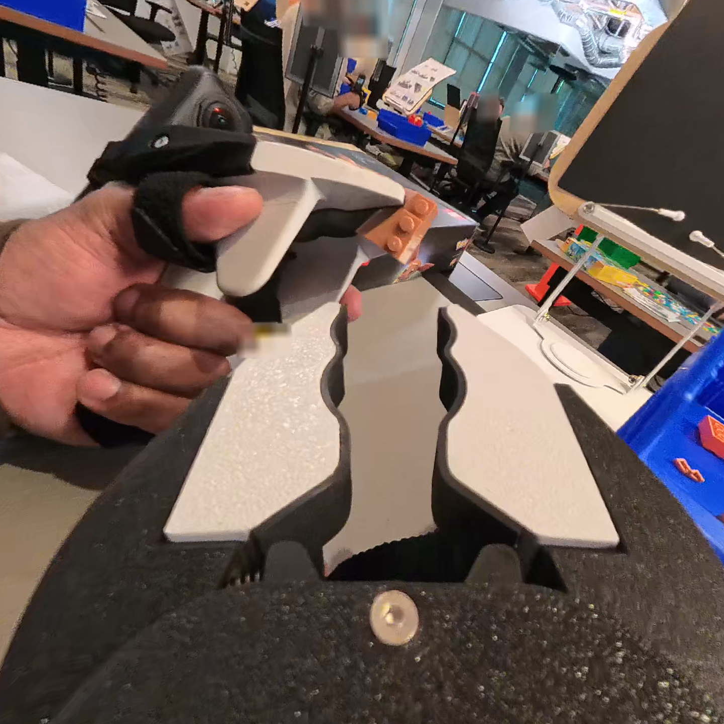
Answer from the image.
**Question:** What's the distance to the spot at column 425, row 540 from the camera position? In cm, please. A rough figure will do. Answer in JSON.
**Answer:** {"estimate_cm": 23}

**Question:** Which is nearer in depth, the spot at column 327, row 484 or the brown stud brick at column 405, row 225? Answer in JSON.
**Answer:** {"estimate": "spot at column 327, row 484"}

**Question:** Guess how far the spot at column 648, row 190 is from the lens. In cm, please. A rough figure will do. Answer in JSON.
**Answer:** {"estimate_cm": 42}

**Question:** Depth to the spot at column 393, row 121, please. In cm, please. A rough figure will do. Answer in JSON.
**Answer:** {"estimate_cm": 231}

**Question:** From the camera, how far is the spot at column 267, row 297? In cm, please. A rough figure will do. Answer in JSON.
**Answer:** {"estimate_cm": 19}

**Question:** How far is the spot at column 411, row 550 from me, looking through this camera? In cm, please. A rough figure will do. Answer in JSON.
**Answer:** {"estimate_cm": 23}

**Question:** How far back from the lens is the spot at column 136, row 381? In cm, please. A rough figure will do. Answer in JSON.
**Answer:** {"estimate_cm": 16}

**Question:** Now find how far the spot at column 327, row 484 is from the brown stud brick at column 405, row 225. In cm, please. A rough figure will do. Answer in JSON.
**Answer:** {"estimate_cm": 10}

